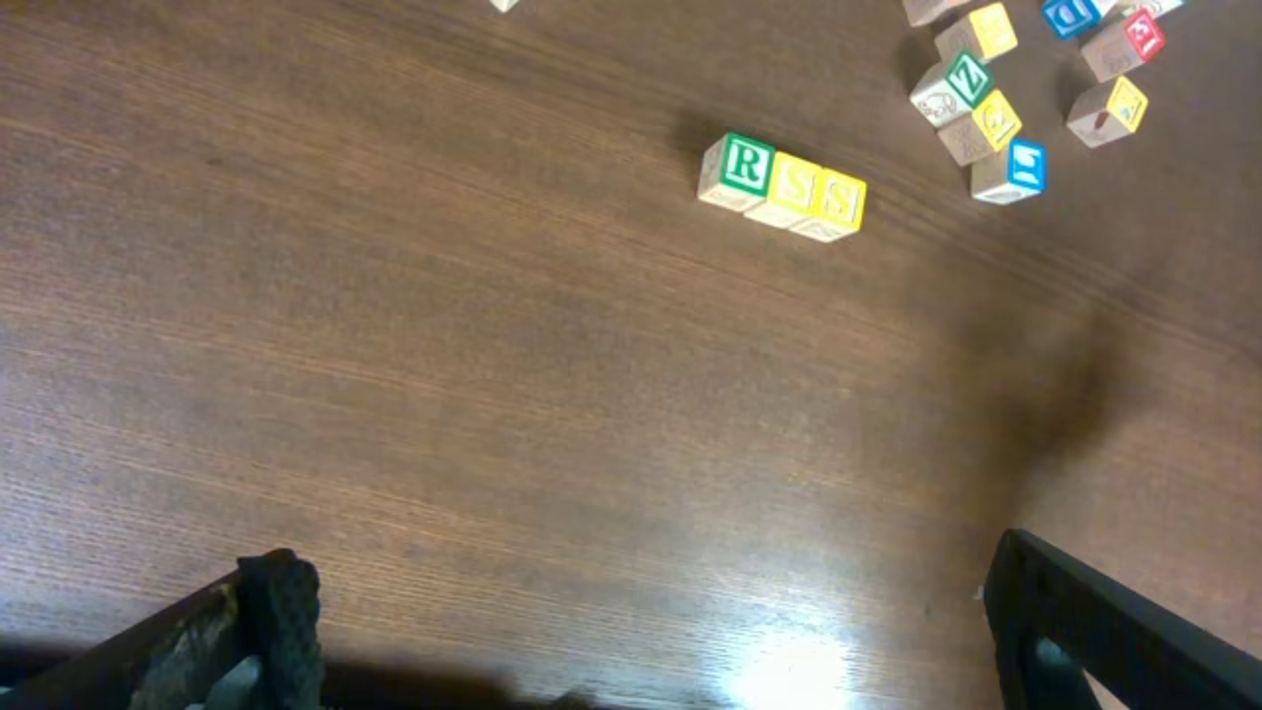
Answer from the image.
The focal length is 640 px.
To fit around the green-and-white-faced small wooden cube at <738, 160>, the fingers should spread 40mm.
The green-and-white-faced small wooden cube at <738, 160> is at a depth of 348mm.
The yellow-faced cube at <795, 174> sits 358mm from the camera.
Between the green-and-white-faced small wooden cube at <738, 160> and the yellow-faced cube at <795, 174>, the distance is 35mm.
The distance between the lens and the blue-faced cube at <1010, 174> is 406mm.
